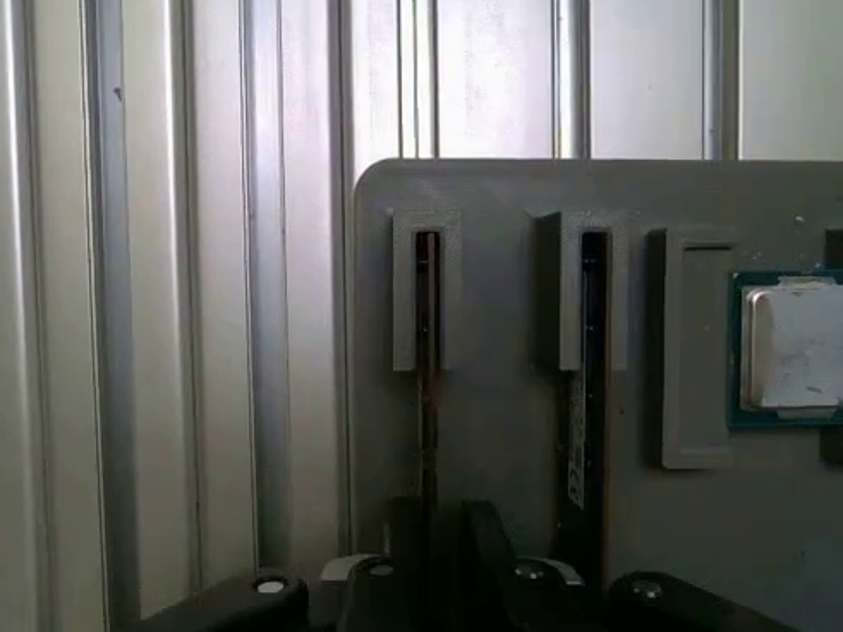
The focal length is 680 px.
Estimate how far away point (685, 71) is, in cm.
17.4
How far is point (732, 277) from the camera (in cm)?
16.0
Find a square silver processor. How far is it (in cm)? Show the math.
Position in the image: (807, 339)
Edge pixels: (806, 413), (809, 277)
Size in the image = √((809 − 806)² + (413 − 277)²) = 136 px
Real size ≈ 3.2 cm
Depth = focal length × real size / size in the image = 680 × 3.2 / 136 = 16.0 cm
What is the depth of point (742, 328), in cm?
15.8
